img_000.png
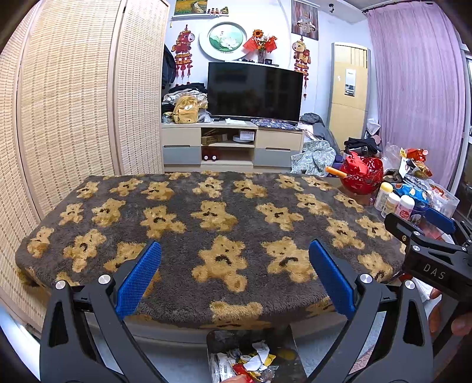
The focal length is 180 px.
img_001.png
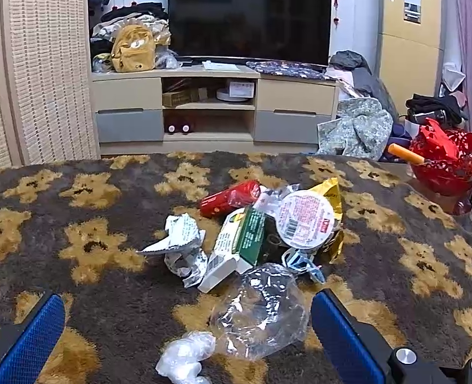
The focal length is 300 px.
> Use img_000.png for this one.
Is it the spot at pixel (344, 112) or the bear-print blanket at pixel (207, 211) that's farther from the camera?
The spot at pixel (344, 112) is farther.
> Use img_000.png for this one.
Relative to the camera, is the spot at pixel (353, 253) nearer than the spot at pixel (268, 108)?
Yes
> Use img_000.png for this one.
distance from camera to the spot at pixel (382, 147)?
Somewhere near 63.0 inches.
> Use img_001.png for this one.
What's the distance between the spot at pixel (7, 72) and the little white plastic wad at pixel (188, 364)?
About 30.9 inches, straight-line.
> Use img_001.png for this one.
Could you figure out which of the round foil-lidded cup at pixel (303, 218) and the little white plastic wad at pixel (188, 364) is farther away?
The round foil-lidded cup.
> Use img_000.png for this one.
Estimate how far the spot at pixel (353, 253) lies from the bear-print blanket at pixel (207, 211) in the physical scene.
Just about 14.9 inches.
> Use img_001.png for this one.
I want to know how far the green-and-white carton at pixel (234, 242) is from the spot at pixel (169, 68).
The distance is about 57.3 inches.
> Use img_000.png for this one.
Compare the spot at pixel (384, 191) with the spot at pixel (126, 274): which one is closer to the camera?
It looks like the spot at pixel (126, 274) is nearer.
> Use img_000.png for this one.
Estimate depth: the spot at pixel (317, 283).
10.8 inches from the camera.
